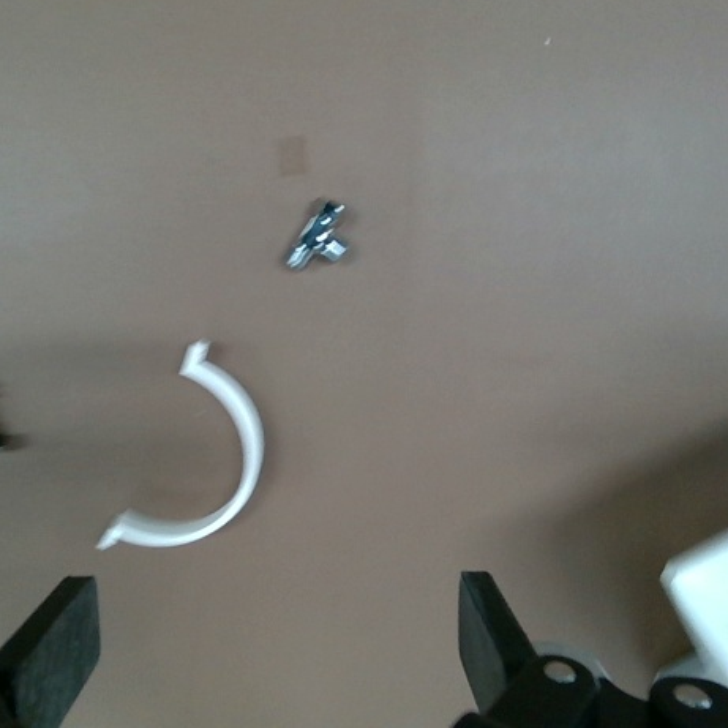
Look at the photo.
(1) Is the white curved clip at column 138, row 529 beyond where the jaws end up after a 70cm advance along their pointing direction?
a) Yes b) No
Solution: b
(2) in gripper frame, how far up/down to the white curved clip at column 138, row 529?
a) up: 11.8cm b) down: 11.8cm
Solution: b
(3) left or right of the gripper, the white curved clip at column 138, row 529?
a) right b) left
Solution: b
